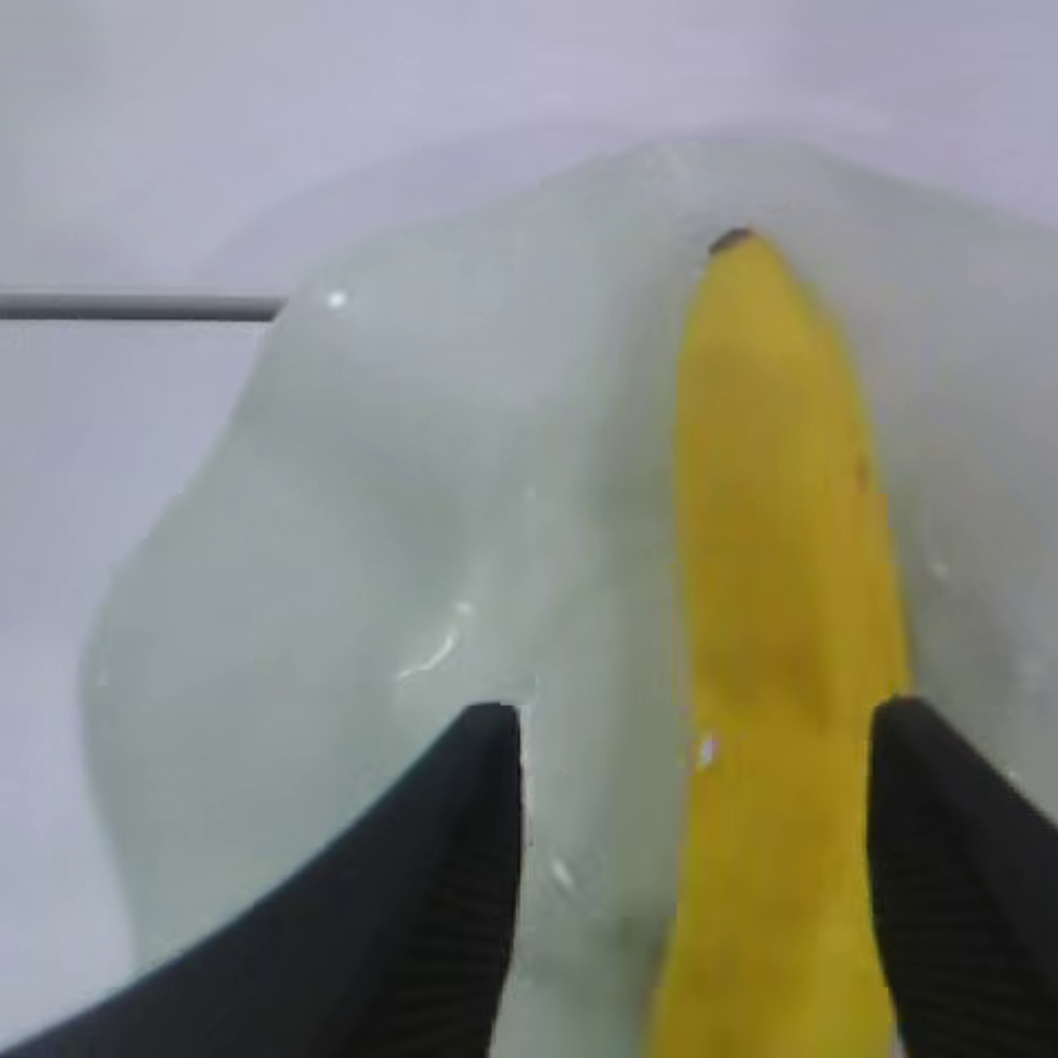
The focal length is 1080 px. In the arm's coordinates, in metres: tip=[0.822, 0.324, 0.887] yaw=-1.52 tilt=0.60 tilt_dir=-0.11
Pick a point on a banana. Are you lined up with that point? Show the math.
Banana: pixel (785, 664)
Where the gripper would land if lowered vertically: (635, 760)
Gap right in the picture ≈ 0.023 m
Gap up in the picture ≈ 0.017 m
Picture right, in the arm's axes = (cos(yaw), sin(yaw)) = (cos(-1.52), sin(-1.52)) = (0.051, -0.999)
Picture up, in the arm's axes = (-sin(yaw), cos(yaw)) = (0.999, 0.051)
Move = gap right × picture right + gap up × picture up = 0.023 × (0.051, -0.999) + 0.017 × (0.999, 0.051) = (0.018, -0.022) m
New position = tip + move = (0.822, 0.324) + (0.018, -0.022) = (0.840, 0.302) m
Length of the move = √(0.018² + (-0.022)²) = 0.028 m
Lined up (within 0.02 m)? 0.028 ≥ 0.02, so no
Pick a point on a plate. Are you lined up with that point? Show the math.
Plate: pixel (327, 664)
Where the gripper would land if lowered vertically: (635, 760)
Gap right in the picture ≈ -0.063 m
Gap up in the picture ≈ 0.018 m
Picture right, in the arm's axes = (cos(yaw), sin(yaw)) = (cos(-1.52), sin(-1.52)) = (0.051, -0.999)
Picture up, in the arm's axes = (-sin(yaw), cos(yaw)) = (0.999, 0.051)
Move = gap right × picture right + gap up × picture up = -0.063 × (0.051, -0.999) + 0.018 × (0.999, 0.051) = (0.015, 0.064) m
New position = tip + move = (0.822, 0.324) + (0.015, 0.064) = (0.837, 0.388) m
Length of the move = √(0.015² + 0.064²) = 0.066 m
Lined up (within 0.02 m)? 0.066 ≥ 0.02, so no
